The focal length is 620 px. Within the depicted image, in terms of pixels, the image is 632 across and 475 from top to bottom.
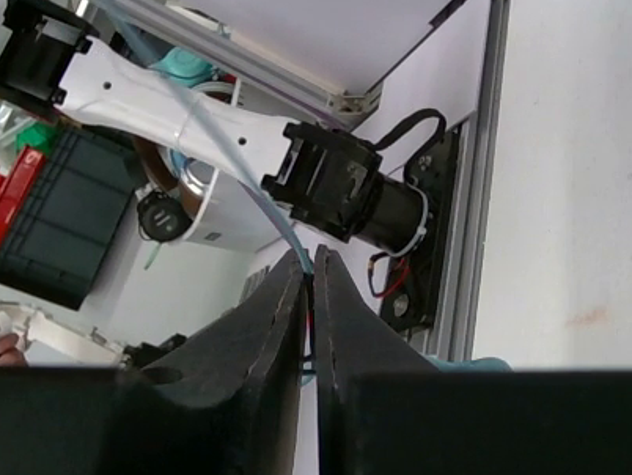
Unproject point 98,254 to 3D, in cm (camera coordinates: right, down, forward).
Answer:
(-80.9, 5.9, 232.9)

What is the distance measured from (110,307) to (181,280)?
0.273 metres

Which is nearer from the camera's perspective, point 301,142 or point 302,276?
point 302,276

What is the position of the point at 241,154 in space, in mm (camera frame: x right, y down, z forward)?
(-60, -67, 498)

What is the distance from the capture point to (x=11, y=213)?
88.89 inches

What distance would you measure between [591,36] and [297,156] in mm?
244

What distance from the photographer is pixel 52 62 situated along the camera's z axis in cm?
49.4

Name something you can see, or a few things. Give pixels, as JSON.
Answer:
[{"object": "cable", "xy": [247, 176]}]

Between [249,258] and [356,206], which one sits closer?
[356,206]

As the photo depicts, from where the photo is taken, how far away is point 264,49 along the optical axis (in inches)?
33.92

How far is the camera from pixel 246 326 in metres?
0.095

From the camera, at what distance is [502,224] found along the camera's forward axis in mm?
460

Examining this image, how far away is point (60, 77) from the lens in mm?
494

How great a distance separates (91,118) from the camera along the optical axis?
506 mm

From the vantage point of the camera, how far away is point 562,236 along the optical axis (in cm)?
39.5

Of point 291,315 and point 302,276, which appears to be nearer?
point 291,315

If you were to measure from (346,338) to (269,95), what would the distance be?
0.845 meters

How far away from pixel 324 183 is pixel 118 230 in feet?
6.699
